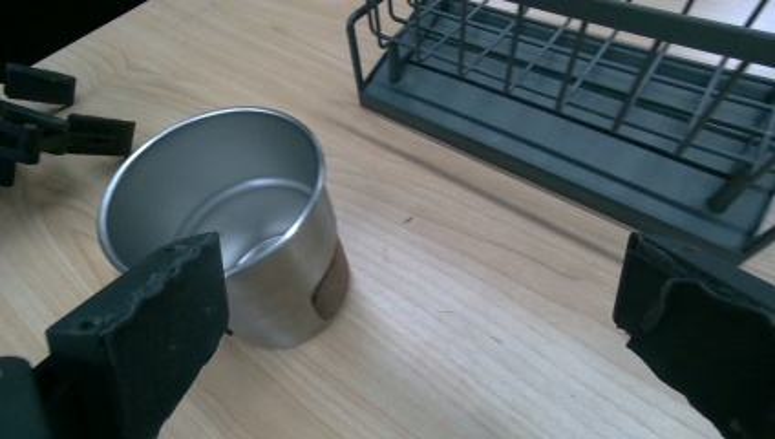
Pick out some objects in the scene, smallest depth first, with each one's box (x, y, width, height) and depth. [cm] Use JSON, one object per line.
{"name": "stainless steel cup", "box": [99, 108, 250, 240], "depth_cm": 18.6}
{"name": "dark gray dish rack", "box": [347, 0, 428, 263], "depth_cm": 20.7}

